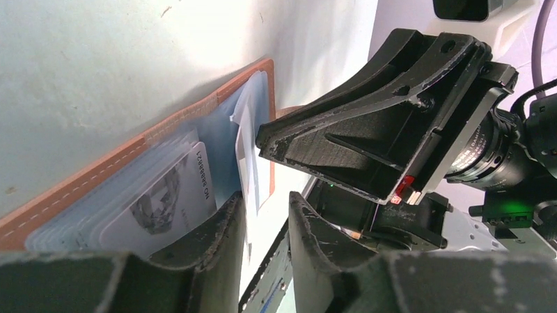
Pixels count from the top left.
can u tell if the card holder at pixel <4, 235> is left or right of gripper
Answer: left
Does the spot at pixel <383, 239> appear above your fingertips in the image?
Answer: no
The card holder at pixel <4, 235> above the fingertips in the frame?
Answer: no
